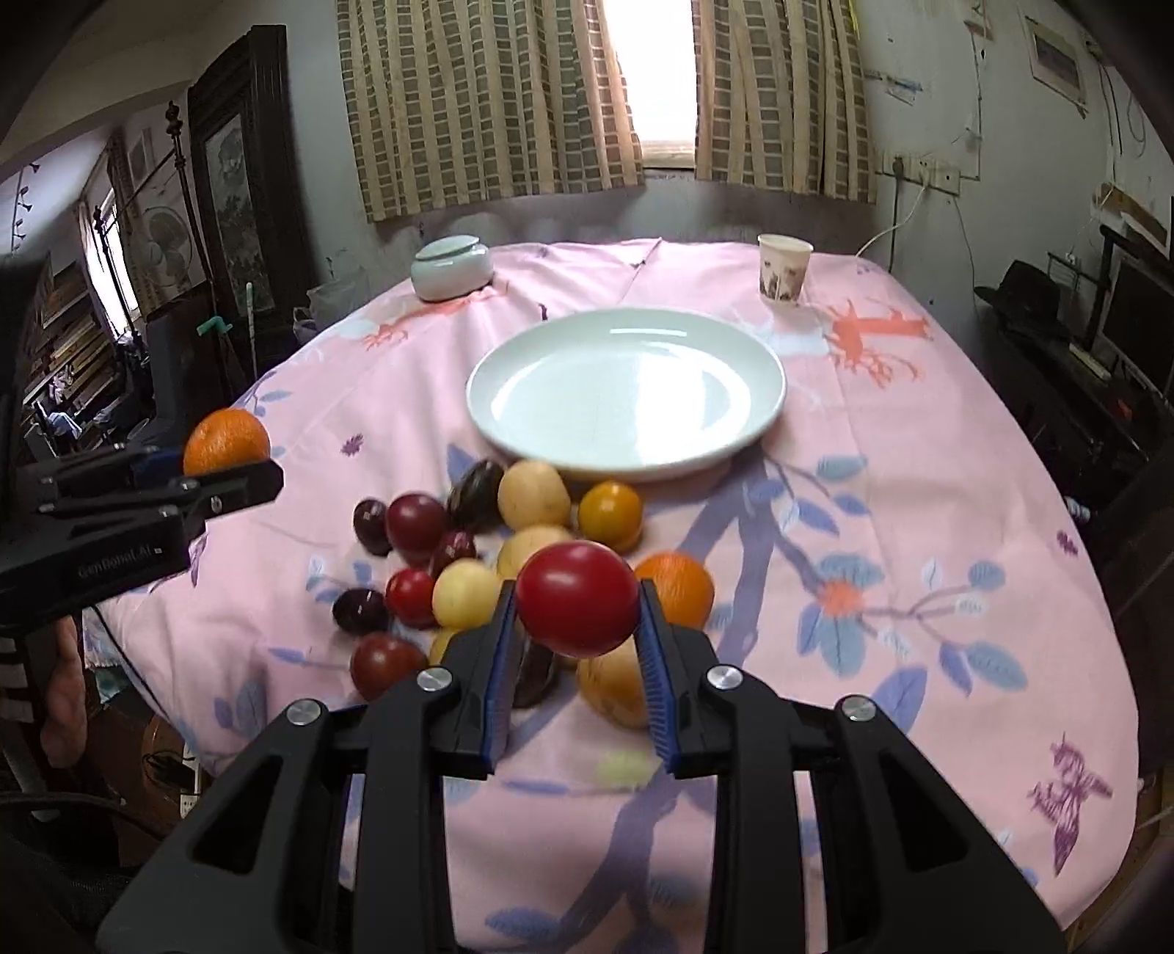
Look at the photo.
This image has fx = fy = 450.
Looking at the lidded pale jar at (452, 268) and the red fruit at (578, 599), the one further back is the lidded pale jar.
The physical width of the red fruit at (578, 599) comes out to thirty millimetres.
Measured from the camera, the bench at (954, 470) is two hundred forty-seven millimetres away.
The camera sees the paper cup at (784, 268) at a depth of four hundred sixty-six millimetres.
